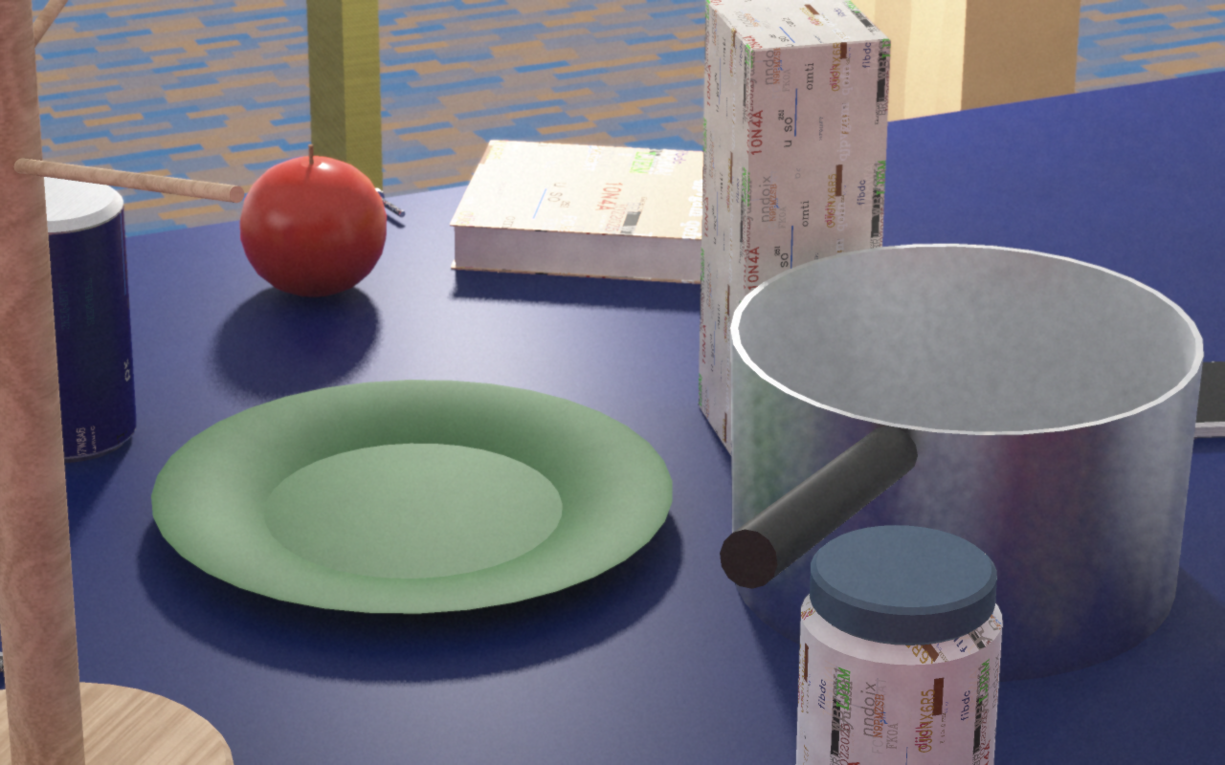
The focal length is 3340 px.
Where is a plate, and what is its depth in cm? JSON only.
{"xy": [412, 496], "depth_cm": 152.5}
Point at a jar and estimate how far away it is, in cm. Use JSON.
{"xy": [899, 651], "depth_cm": 115.5}
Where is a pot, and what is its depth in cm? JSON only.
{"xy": [979, 370], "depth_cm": 153.2}
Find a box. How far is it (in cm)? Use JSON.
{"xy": [784, 156], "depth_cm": 149.7}
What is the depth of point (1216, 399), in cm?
161.6
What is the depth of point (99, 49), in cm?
496.6
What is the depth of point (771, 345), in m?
1.48
